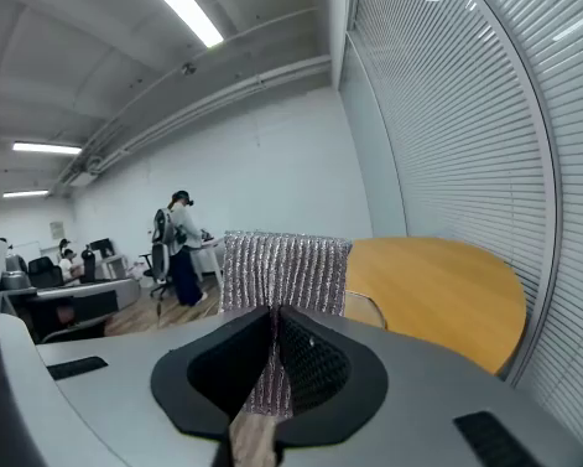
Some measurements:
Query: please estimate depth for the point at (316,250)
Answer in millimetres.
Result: 129 mm.
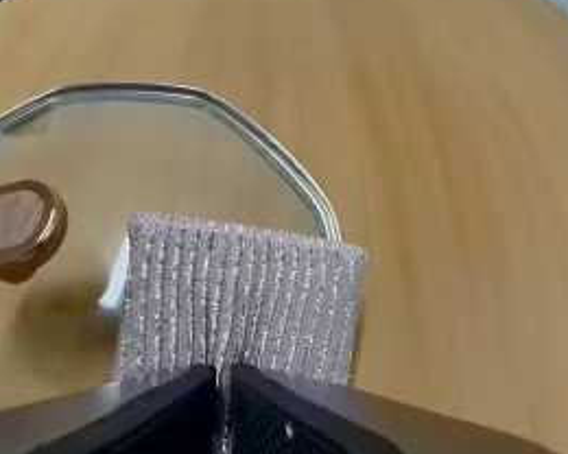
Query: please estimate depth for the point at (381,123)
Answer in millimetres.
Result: 226 mm.
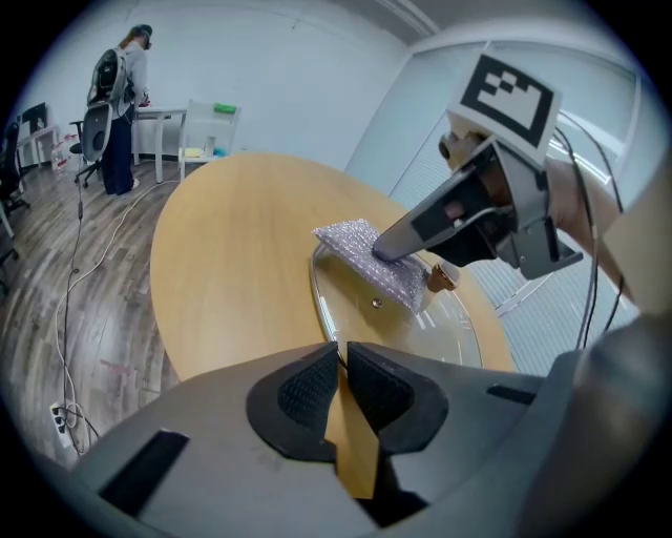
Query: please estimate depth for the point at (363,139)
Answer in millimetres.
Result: 1606 mm.
